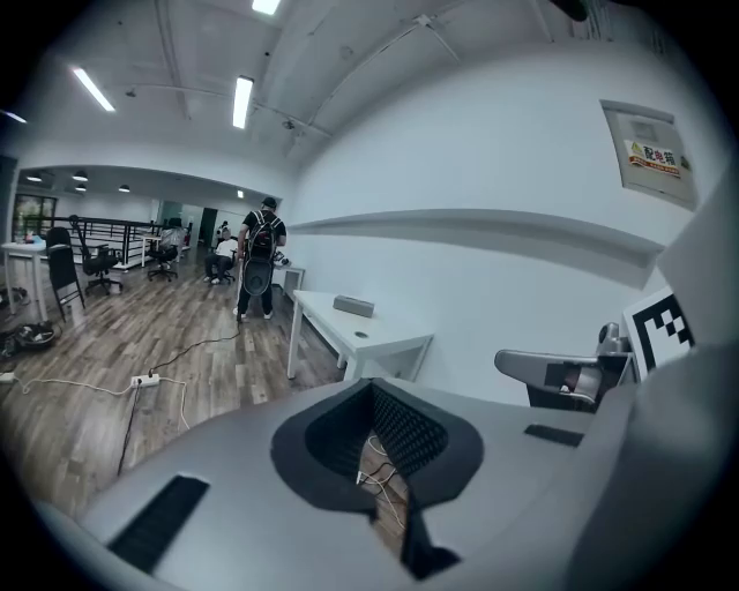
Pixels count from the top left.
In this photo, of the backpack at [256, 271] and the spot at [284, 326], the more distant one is the spot at [284, 326].
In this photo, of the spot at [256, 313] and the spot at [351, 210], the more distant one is the spot at [256, 313].
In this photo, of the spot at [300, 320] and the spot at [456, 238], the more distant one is the spot at [300, 320].
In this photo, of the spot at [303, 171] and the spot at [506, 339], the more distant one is the spot at [303, 171].
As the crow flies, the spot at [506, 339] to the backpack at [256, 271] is two hundred fifty-six centimetres.
